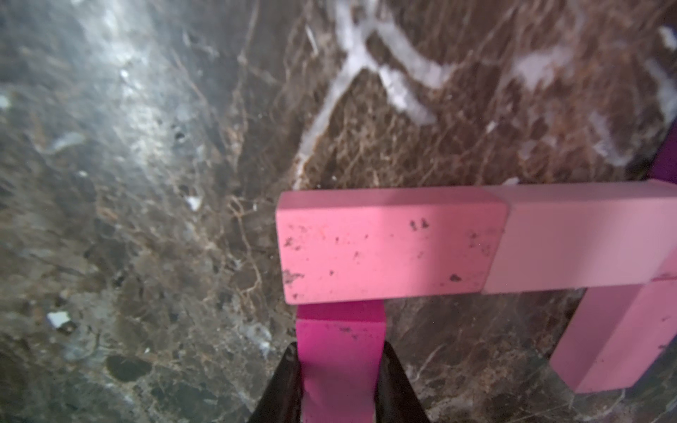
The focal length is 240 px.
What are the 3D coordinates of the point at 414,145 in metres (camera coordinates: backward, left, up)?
(-0.068, -0.023, 0.019)

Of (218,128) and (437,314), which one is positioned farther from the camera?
(437,314)

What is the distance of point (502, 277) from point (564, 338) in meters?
0.08

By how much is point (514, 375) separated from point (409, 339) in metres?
0.07

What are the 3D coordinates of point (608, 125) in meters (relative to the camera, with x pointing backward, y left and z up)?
(-0.071, -0.082, 0.026)

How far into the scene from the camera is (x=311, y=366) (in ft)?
0.27

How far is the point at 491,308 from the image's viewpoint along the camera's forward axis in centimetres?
10.1

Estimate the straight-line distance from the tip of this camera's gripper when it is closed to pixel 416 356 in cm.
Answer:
4.0

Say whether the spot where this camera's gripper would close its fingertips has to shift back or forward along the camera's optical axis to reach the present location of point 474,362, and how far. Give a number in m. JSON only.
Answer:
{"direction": "forward", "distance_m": 0.021}

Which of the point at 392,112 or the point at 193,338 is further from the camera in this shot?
the point at 193,338

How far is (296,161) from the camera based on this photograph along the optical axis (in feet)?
0.22

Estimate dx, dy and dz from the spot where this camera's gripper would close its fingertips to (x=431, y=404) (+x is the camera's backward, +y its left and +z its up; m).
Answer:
(-0.033, -0.051, -0.044)

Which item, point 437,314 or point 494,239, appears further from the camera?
point 437,314

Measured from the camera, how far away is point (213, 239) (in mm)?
75

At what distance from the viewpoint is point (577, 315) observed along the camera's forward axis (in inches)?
4.08

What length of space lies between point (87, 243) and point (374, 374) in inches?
3.94

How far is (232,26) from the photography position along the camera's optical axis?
0.175 ft

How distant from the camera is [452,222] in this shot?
63mm

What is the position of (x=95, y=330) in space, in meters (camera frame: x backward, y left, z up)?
(-0.087, 0.088, -0.039)

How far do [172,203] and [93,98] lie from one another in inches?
1.11

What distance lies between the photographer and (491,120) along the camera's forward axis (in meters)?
0.07

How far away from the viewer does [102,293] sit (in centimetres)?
8.0

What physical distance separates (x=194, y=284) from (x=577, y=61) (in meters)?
0.13

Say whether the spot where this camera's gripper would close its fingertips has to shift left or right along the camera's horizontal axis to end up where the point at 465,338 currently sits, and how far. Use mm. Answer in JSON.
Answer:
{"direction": "right", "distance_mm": 58}

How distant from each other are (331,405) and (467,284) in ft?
0.21
